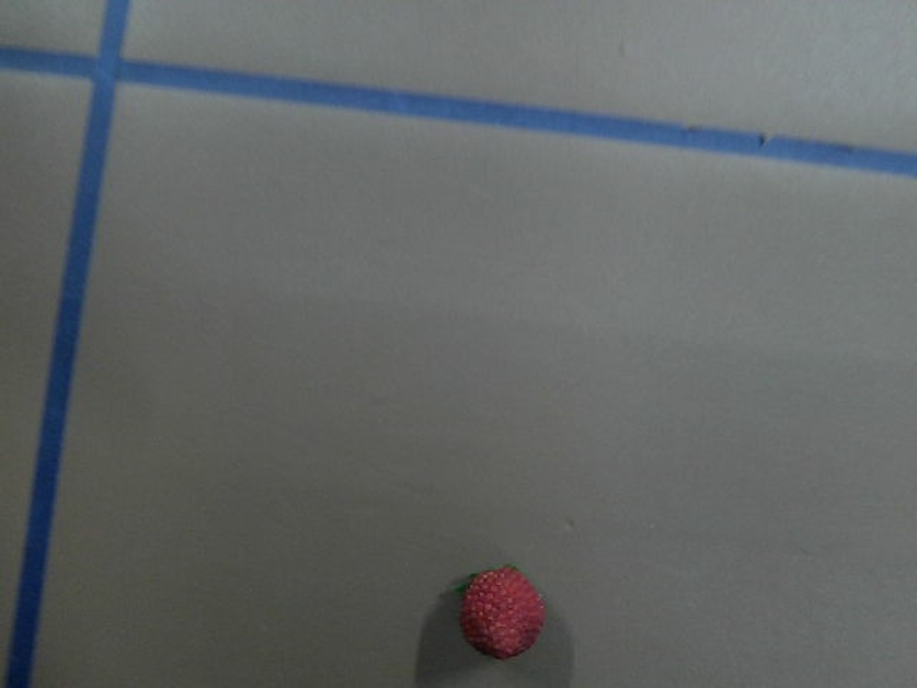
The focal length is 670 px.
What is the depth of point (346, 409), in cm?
26.4
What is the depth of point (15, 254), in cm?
26.8
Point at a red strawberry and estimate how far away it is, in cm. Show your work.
Location: (502, 605)
Edge pixels: (487, 570), (515, 655)
Size in pixels = √((515 - 487)² + (655 - 570)²) = 89 px
Actual size ≈ 3.1 cm
Depth = focal length × actual size / size in pixels = 670 × 3.1 / 89 = 23.3 cm
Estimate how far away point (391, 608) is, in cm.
26.0
